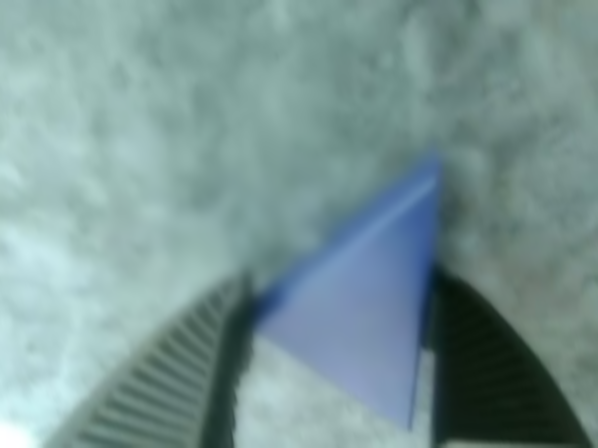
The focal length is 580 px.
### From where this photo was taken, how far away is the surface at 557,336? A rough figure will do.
I'd estimate 6in.

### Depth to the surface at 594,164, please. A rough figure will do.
About 5in from the camera.

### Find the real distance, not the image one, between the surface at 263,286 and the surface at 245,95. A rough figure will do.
It comes to 2in.

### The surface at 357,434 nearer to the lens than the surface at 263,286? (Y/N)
N

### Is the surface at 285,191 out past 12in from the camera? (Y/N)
N

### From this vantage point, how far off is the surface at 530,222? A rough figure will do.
About 5in from the camera.

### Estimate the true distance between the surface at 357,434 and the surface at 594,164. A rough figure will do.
It's about 4in.

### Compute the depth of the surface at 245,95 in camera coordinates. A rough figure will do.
Maybe 4in.

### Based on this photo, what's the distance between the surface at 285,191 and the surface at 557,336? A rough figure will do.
Best guess: 3in.

